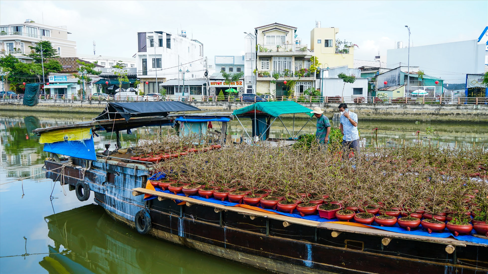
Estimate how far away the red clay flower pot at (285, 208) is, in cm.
464.8
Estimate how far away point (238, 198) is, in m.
5.059
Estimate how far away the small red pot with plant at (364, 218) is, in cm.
423.4
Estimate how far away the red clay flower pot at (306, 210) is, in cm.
461.3
